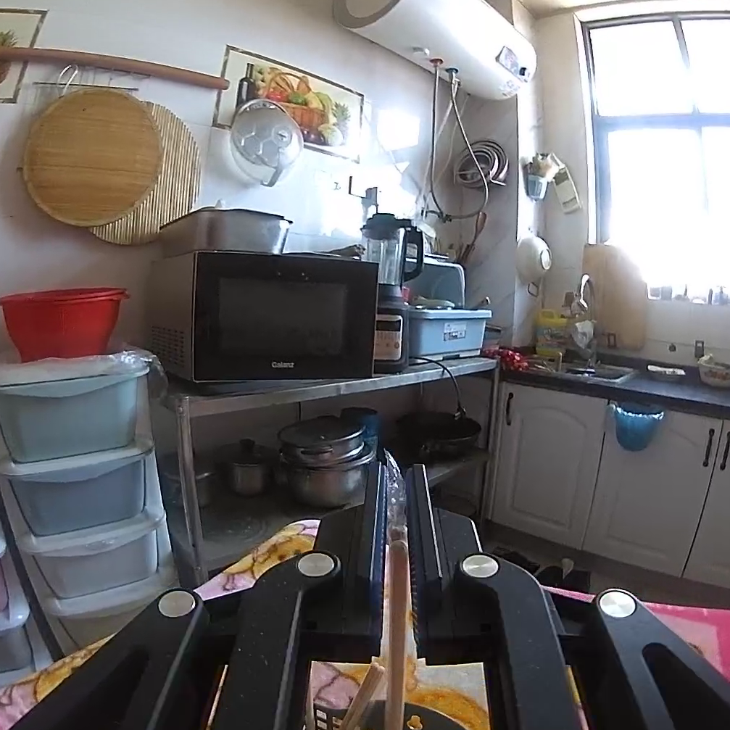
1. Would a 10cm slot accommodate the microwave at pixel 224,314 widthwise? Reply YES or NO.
NO
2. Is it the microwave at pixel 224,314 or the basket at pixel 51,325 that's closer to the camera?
basket
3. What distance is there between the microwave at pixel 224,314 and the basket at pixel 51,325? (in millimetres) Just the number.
350
